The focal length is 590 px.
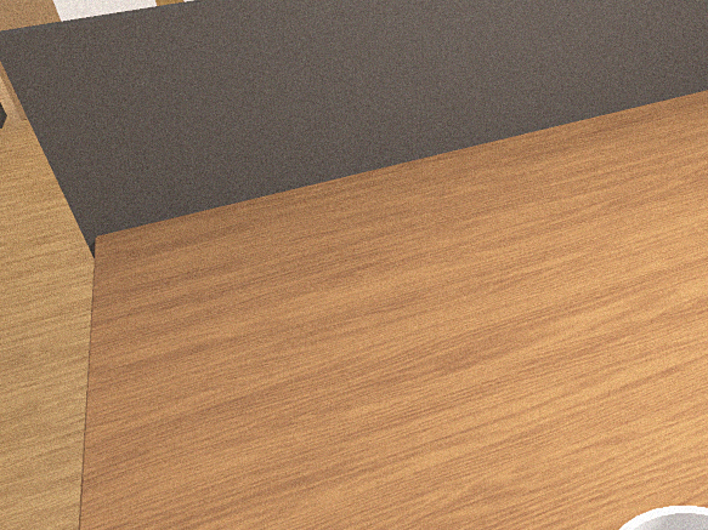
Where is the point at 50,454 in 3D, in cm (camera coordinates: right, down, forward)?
(-65.4, 40.9, 130.4)

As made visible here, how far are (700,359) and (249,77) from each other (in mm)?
464

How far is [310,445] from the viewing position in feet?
1.285

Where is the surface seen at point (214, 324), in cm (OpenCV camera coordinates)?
(-11.6, 5.0, 49.8)

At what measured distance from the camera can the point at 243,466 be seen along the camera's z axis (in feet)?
1.263

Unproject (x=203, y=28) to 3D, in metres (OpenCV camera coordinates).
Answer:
(-0.136, -0.216, 0.544)

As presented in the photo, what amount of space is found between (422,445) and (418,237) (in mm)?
236

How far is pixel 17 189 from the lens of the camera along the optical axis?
2317 millimetres

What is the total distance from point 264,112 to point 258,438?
0.342 meters

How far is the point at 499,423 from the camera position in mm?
388

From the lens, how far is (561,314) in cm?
46.2

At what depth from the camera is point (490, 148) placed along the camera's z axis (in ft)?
2.283

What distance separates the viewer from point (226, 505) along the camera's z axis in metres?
0.364

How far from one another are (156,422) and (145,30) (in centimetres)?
34.0

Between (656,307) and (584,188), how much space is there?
187mm

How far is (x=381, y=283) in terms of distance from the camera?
1.698 ft

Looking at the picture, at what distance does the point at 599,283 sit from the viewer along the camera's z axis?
0.487m
